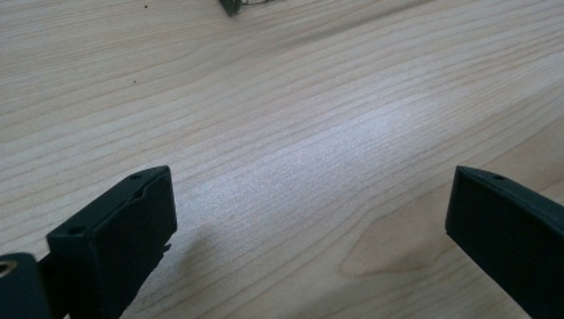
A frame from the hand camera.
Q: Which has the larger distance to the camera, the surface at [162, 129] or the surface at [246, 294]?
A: surface at [162, 129]
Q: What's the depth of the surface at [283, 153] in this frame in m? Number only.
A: 0.126
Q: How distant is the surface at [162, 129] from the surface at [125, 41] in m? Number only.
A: 0.065
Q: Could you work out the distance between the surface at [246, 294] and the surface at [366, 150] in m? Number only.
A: 0.076
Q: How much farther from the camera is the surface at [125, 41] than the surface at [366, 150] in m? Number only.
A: 0.029
